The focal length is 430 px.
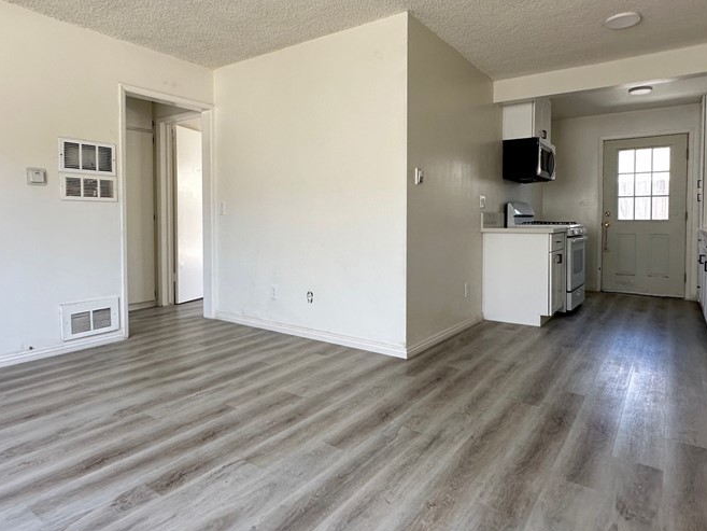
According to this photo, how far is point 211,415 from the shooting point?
91.1 inches

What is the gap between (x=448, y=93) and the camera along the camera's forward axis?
140 inches

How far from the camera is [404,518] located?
60.7 inches

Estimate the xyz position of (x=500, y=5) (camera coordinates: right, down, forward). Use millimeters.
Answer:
(1003, -1774, 2806)

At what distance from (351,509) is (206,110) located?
3.85 m

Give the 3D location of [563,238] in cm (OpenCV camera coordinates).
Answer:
(209, -29, 429)

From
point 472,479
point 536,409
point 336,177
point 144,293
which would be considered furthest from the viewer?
point 144,293

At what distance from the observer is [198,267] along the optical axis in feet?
18.4

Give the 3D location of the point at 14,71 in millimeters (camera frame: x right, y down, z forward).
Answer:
(-2348, -1354, 2939)

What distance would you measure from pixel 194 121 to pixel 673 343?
5.33 metres

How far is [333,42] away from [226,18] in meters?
0.82

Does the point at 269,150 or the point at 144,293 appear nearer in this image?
the point at 269,150

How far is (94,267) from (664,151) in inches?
257

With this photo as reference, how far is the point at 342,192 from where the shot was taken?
3.42 metres

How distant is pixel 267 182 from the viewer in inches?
154

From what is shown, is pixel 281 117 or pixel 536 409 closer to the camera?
pixel 536 409

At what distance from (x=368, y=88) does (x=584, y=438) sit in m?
2.58

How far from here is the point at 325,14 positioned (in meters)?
2.99

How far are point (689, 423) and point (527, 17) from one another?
270cm

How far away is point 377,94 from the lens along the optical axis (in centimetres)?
313

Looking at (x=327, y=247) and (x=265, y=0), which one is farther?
(x=327, y=247)

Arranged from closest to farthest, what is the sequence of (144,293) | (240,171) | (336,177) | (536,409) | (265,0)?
(536,409) < (265,0) < (336,177) < (240,171) < (144,293)

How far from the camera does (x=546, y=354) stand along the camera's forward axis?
128 inches
